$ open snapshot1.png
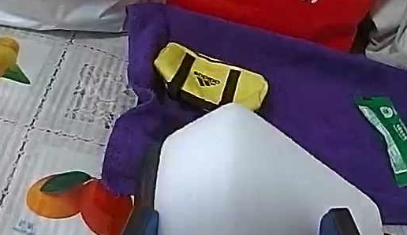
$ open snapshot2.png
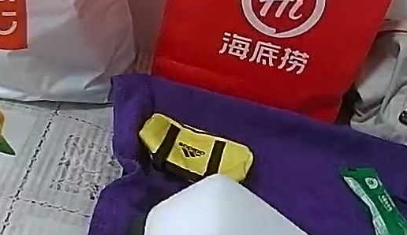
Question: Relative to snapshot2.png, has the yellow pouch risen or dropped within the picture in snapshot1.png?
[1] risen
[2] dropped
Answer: [1] risen

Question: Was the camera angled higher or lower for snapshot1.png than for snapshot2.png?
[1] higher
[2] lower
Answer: [2] lower

